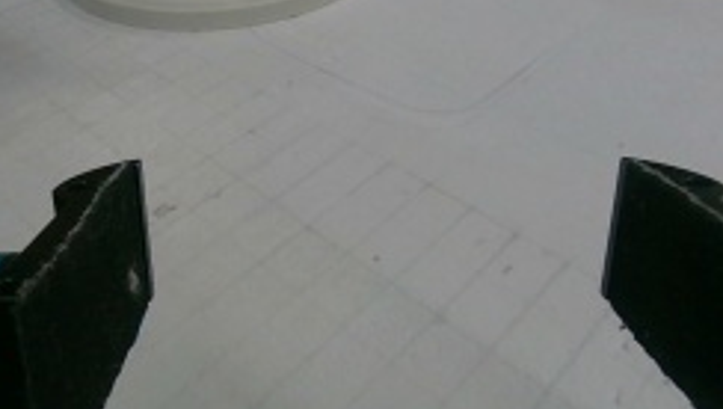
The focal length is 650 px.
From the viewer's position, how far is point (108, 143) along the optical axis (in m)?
0.27

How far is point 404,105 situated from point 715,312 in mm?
218

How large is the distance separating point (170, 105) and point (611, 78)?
206 mm

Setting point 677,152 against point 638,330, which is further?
point 677,152

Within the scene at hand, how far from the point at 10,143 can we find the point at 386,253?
173 millimetres

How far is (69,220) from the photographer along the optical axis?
78 mm

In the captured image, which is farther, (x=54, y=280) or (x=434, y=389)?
(x=434, y=389)

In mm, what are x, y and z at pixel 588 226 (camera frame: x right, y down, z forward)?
(81, 8, 239)

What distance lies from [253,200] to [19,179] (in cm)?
9.9

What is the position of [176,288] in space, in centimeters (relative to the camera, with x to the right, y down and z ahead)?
(-6.3, 2.8, 21.5)

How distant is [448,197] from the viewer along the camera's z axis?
0.25 metres

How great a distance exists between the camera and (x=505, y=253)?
0.23 m

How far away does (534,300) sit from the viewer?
215 millimetres

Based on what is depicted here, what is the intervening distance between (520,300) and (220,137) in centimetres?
13.9

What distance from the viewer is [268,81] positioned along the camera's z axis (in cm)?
30.4

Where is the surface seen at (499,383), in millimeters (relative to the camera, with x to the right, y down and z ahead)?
(39, 52, 193)

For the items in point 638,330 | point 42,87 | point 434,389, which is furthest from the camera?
point 42,87

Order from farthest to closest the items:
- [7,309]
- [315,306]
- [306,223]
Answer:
[306,223], [315,306], [7,309]

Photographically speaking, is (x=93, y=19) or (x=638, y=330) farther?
(x=93, y=19)

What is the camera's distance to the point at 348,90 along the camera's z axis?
0.30 metres

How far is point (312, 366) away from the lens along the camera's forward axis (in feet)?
0.64

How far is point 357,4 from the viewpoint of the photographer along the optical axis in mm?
361

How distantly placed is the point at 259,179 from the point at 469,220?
0.272ft
